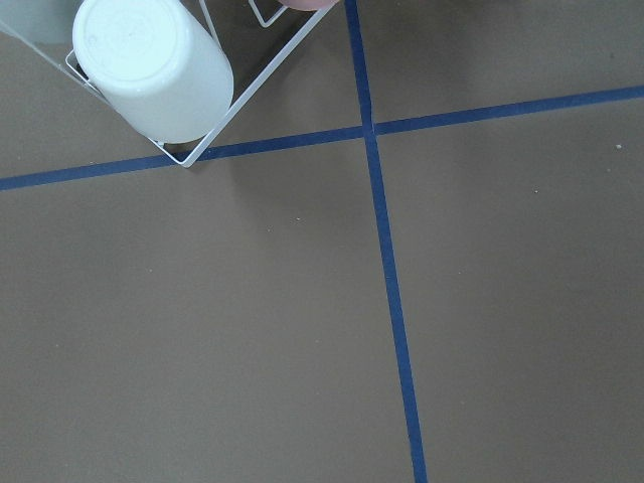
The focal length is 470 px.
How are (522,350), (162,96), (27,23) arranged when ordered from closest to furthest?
1. (162,96)
2. (27,23)
3. (522,350)

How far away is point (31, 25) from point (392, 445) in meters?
0.378

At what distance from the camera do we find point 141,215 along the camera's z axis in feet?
1.265

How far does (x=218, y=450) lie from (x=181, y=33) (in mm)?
308

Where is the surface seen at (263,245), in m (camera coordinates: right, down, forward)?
(-0.049, 0.001, 0.383)

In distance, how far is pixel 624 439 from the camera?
1.214 ft

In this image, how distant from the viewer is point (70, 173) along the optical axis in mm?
388

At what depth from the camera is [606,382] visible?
1.221ft

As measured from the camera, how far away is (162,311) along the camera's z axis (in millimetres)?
382

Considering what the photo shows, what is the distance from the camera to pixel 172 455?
378 mm

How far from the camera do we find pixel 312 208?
0.383 meters

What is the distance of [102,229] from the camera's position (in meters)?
0.386

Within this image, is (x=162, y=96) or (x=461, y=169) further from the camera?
(x=461, y=169)

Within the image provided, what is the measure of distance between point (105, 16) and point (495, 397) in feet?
1.206

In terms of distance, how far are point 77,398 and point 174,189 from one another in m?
0.188

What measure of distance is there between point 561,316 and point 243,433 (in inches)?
10.74

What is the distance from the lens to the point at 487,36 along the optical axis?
384 mm

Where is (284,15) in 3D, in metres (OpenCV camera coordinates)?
(-0.032, -0.189, 0.387)

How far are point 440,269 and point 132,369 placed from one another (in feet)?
0.864

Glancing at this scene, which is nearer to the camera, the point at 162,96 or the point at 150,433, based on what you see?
the point at 162,96

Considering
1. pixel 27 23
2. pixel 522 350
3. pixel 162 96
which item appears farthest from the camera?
pixel 522 350

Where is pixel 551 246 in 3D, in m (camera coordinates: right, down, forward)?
(0.185, 0.001, 0.377)
